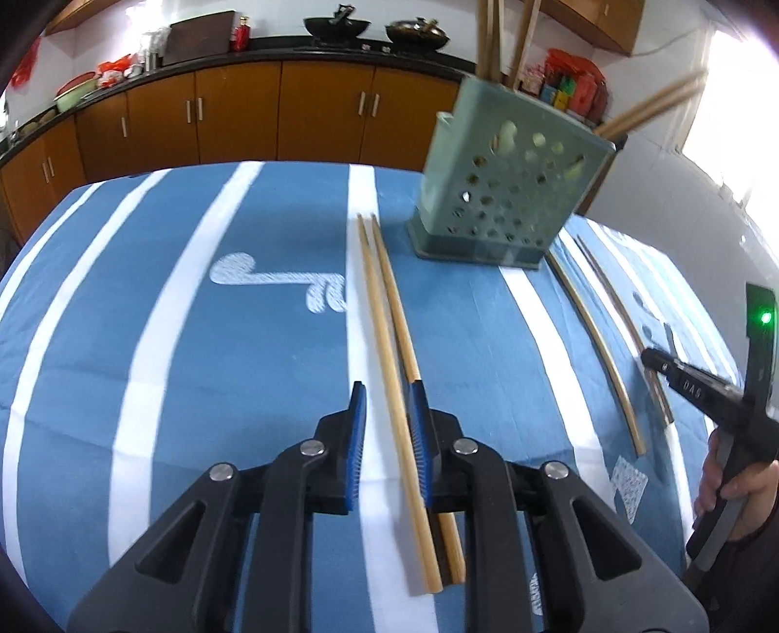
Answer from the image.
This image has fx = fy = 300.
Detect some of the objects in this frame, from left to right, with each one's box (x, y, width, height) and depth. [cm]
- wooden cabinet: [195, 62, 86, 101]; 91.4 cm
- wooden cabinet: [278, 61, 96, 102]; 101.4 cm
- wooden chopstick: [358, 216, 85, 378]; 18.0 cm
- wooden cabinet: [360, 68, 98, 103]; 108.0 cm
- wooden chopstick: [371, 215, 94, 369]; 11.1 cm
- wooden chopstick: [545, 251, 102, 205]; 21.7 cm

